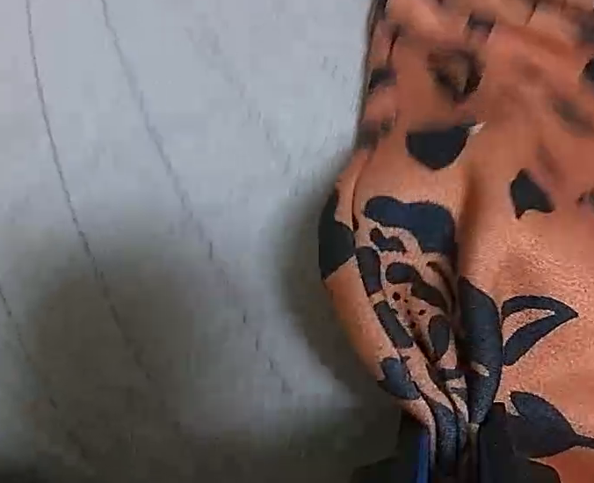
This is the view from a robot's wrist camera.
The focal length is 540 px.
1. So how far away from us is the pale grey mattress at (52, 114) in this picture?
Looks like 7.2in.
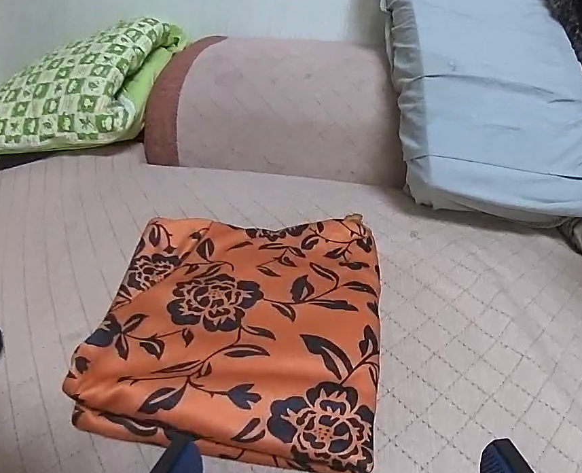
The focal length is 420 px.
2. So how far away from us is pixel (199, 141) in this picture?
Looks like 29.9in.
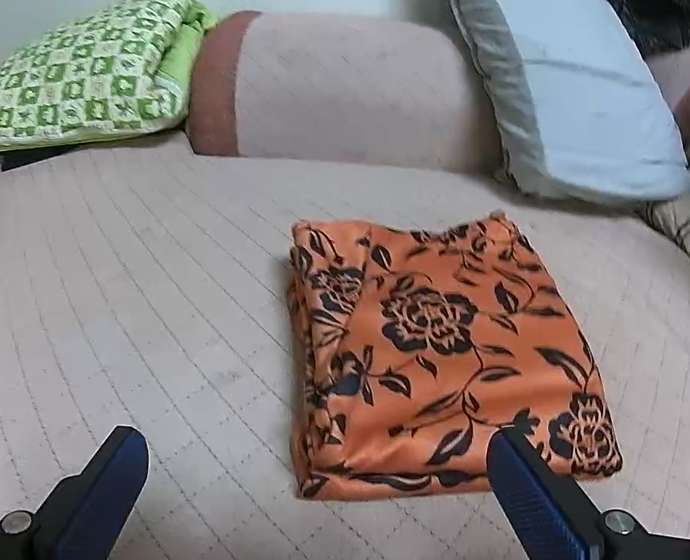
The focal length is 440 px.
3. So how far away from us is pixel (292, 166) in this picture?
Looks like 25.2in.
